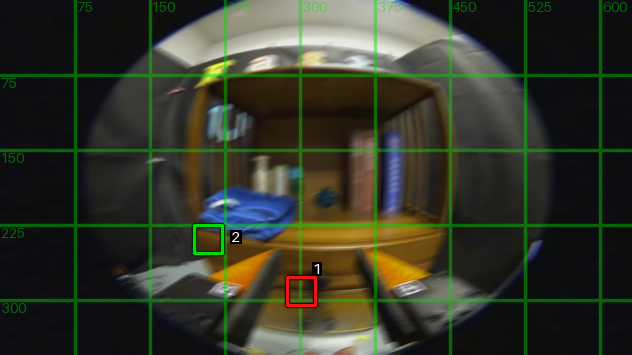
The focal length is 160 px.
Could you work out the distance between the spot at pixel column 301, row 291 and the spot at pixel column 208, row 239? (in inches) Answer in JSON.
{"answer_in": 8.7}
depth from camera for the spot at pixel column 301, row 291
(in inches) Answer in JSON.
{"answer_in": 10.0}
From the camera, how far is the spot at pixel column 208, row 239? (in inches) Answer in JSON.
{"answer_in": 9.7}
